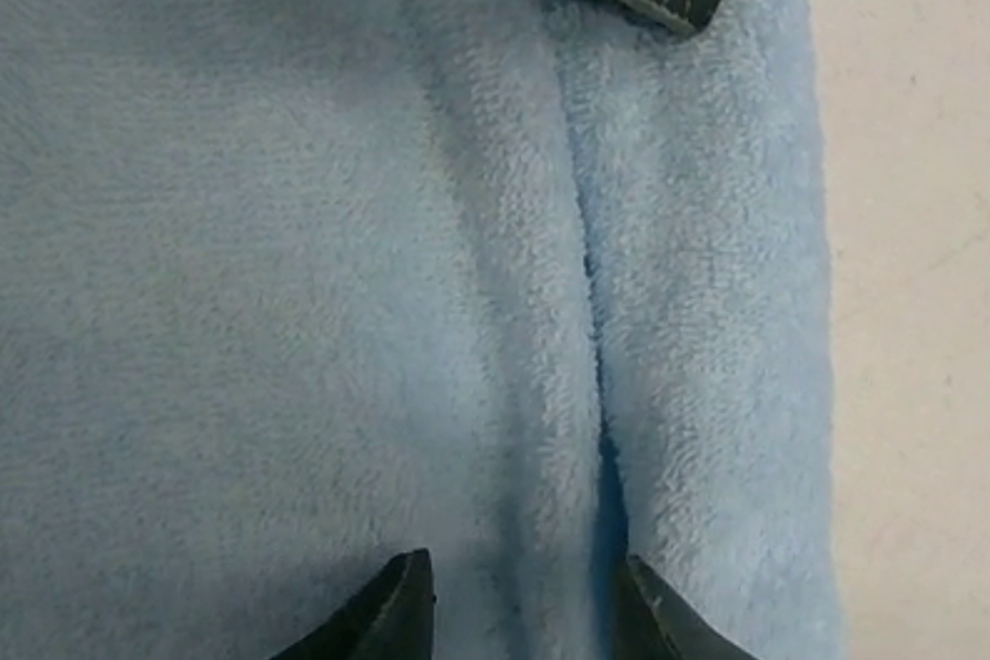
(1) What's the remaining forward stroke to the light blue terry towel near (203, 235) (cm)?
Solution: around 3.8 centimetres
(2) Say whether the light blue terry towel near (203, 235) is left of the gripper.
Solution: yes
